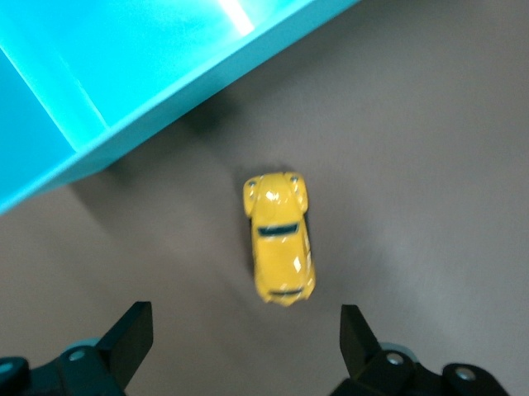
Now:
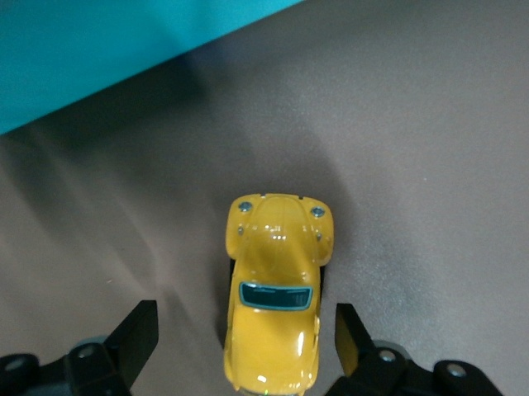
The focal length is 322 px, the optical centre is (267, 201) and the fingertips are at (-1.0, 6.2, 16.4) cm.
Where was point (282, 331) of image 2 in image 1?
[286, 250]
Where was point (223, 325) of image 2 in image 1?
[251, 261]
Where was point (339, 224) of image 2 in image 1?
[309, 187]
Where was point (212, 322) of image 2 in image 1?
[244, 263]
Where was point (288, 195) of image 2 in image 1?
[276, 173]
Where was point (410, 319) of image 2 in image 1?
[367, 239]
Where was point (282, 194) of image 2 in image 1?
[272, 173]
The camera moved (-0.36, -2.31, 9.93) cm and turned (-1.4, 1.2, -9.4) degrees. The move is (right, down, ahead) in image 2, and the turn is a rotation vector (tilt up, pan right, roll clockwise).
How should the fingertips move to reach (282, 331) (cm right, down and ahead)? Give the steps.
In image 1: (286, 250)
Lens distortion: small
Without the rotation = (286, 250) rotated by (1.4, -1.2, 9.4) degrees = (272, 244)
Shift in y = 244 - 331 = -87 px
Pixels from centre = 244 - 201 = 43 px
Depth = (focal length · move down - pixels from centre · move ahead) / shift = (322 · (-2.31) - 43 · 9.93) / (-87) = (-743.82 - 426.99) / (-87) = -1170.81 / (-87) = 13.5 cm
Right of the camera = (x - centre x) · depth / focal length = (282 - 267) · 13.5 / 322 = 0.6 cm
Down from the camera = (y - centre y) · depth / focal length = (331 - 201) · 13.5 / 322 = 5.5 cm
From the fingertips = (right, down, depth) - fingertips = (0.6, 5.5, 13.5) - (-1.0, 6.2, 16.4) = (1.6, -0.7, -2.9) cm
Is that point where the fingertips would close? maybe
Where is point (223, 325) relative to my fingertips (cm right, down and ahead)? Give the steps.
In image 1: (251, 261)
Lens distortion: small
Without the rotation = (251, 261) rotated by (1.4, -1.2, 9.4) degrees = (235, 249)
Shift in y = 249 - 325 = -76 px
Pixels from centre = 249 - 201 = 48 px
Depth = (focal length · move down - pixels from centre · move ahead) / shift = (322 · (-2.31) - 48 · 9.93) / (-76) = (-743.82 - 476.64) / (-76) = -1220.46 / (-76) = 16.1 cm
Right of the camera = (x - centre x) · depth / focal length = (223 - 267) · 16.1 / 322 = -2.2 cm
Down from the camera = (y - centre y) · depth / focal length = (325 - 201) · 16.1 / 322 = 6.2 cm
From the fingertips = (right, down, depth) - fingertips = (-2.2, 6.2, 16.1) - (-1.0, 6.2, 16.4) = (-1.2, 0.0, -0.3) cm
Is that point where the fingertips would close? yes
